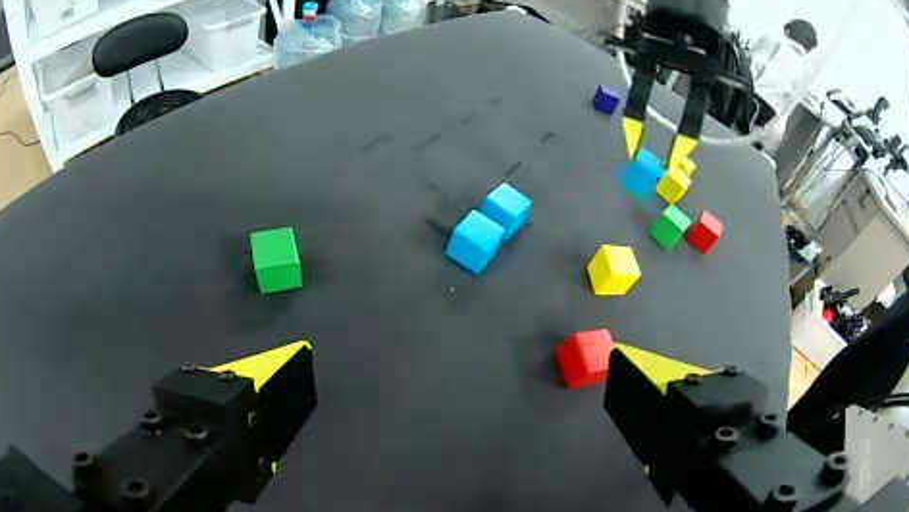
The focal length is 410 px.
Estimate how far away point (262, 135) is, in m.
0.356
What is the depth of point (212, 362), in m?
0.201
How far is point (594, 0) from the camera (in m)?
2.842
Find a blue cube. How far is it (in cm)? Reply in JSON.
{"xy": [476, 235], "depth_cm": 29.3}
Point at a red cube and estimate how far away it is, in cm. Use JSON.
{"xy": [584, 355], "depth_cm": 24.0}
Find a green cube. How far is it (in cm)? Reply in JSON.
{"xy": [276, 255], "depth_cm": 23.9}
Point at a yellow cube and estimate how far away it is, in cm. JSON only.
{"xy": [615, 270], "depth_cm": 30.2}
